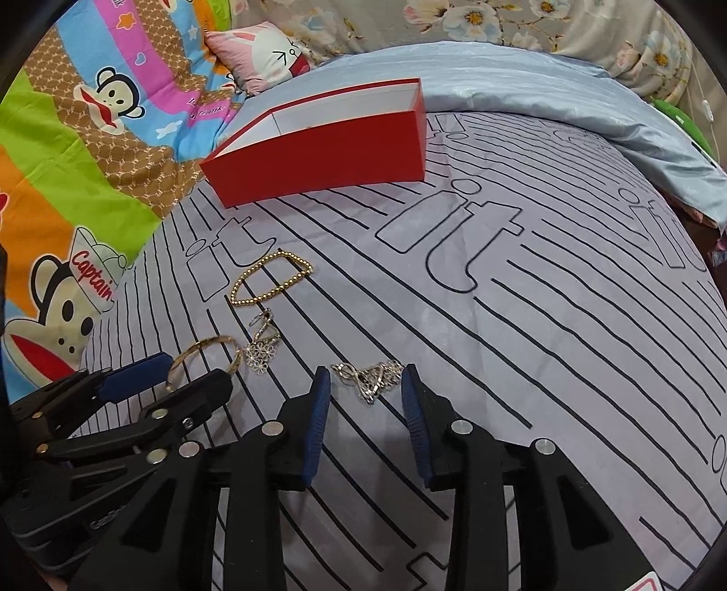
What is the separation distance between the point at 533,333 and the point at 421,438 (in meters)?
0.091

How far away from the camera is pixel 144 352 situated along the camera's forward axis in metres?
0.187

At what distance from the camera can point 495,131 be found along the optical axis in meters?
0.264

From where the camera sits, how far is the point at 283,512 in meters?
0.104

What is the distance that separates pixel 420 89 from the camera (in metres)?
0.234

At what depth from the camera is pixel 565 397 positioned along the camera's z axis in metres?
0.105

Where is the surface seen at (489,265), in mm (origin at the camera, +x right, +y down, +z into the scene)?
(76, -25, 159)

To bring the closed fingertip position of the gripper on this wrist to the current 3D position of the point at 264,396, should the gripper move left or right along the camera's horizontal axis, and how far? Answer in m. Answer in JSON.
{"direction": "left", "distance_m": 0.057}

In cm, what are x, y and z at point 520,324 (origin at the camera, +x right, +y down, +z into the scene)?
(8.3, 1.0, 13.3)

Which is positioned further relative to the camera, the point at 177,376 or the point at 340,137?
the point at 340,137

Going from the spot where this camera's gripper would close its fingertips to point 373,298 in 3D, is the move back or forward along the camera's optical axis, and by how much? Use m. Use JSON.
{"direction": "forward", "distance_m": 0.036}

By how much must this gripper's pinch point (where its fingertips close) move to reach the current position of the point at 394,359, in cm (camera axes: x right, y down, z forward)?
(1.4, -0.9, 1.2)

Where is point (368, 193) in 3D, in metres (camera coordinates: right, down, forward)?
(0.003, -0.095, 0.227)

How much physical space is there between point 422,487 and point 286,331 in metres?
0.116

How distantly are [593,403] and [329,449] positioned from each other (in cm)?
13.2

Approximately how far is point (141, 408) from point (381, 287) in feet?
0.663

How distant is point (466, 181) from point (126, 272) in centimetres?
41.1

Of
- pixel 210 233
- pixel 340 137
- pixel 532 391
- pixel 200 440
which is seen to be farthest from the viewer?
pixel 210 233

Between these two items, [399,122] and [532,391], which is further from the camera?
[399,122]

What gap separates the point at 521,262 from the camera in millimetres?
154

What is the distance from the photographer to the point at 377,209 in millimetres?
211

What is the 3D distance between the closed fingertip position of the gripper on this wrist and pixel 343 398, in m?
0.016

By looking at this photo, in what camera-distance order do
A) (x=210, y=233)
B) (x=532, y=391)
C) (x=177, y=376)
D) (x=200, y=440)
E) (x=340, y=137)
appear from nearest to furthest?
(x=532, y=391)
(x=200, y=440)
(x=177, y=376)
(x=340, y=137)
(x=210, y=233)

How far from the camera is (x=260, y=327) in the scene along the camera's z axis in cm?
17.2

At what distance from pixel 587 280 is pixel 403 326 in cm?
12.1

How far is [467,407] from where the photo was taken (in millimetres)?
118
